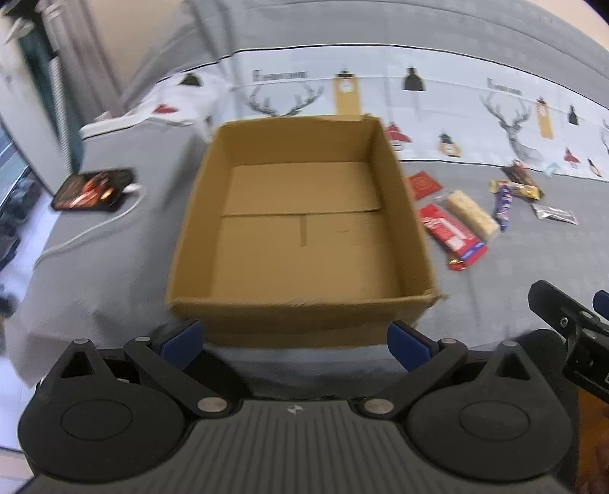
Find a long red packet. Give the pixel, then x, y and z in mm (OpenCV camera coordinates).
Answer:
(452, 236), at (259, -29, 420)

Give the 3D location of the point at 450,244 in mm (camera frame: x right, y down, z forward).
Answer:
(248, -15, 412)

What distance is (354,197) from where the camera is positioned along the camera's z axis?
1.533 feet

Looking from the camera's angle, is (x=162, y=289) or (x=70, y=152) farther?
(x=70, y=152)

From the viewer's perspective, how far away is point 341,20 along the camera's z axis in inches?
19.88

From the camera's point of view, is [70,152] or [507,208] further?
[70,152]

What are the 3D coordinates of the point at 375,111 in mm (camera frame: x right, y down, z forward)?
(184, -337, 592)

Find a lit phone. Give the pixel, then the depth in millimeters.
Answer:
(93, 189), 322 millimeters

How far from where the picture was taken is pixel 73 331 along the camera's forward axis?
0.247m

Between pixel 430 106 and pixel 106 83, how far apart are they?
1.050m

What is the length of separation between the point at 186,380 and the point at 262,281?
0.319 meters

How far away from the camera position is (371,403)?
0.060 m

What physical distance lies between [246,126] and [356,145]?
20.5cm

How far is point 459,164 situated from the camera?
541 mm

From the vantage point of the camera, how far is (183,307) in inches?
10.63

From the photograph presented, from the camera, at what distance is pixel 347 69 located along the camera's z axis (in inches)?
22.40

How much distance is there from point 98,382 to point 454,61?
840 mm

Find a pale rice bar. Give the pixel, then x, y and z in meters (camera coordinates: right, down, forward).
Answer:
(471, 215), at (0.311, -0.069, 0.433)

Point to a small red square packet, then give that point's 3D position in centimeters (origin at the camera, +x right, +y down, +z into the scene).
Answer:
(422,185), at (24.6, -13.4, 50.8)

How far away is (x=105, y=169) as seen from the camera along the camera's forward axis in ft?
1.141

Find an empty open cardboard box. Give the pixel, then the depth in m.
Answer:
(300, 236), 0.432 m

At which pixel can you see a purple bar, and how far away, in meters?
(503, 203), 0.453 meters

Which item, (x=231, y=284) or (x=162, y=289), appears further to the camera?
(x=231, y=284)
